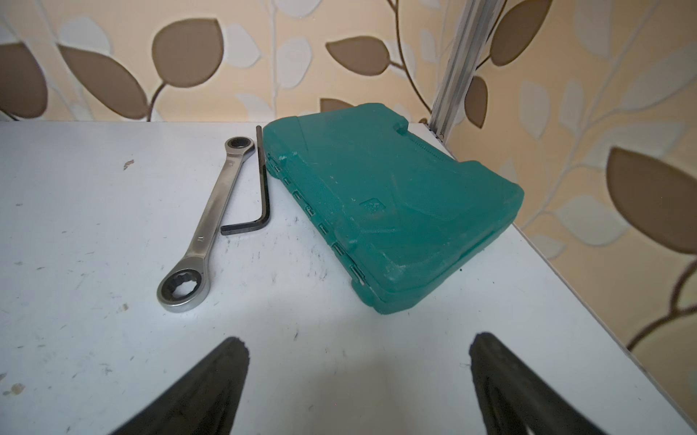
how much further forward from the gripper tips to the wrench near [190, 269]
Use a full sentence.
The gripper's remaining advance to be level with the wrench near [190, 269] is 9.4 cm.

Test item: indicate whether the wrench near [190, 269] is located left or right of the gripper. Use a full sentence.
With the gripper as reference, the wrench near [190, 269] sits to the left.

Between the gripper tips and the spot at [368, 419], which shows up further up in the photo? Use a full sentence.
In the photo, the gripper tips appear further up.

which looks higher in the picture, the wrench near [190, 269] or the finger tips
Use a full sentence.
The wrench near [190, 269] is higher in the picture.

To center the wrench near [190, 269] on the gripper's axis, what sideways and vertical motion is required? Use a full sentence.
Aligning the claw with the wrench near [190, 269] in the end effector's frame takes 13.5 cm to the left and 3.8 cm down.

